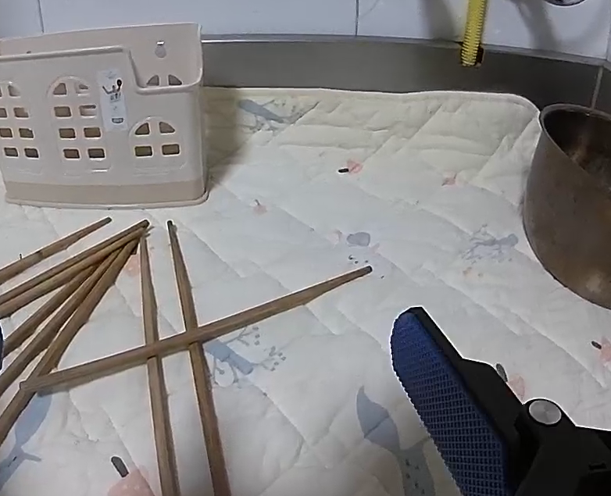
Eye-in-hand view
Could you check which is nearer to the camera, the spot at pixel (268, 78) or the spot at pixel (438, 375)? The spot at pixel (438, 375).
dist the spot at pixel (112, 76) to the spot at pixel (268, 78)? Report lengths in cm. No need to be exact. Approximately 17 centimetres.
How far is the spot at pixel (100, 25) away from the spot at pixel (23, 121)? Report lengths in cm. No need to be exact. Approximately 16 centimetres.
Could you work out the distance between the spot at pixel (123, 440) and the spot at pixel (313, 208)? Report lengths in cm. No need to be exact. Approximately 25 centimetres.
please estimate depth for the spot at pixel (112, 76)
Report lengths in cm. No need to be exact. Approximately 32 centimetres.
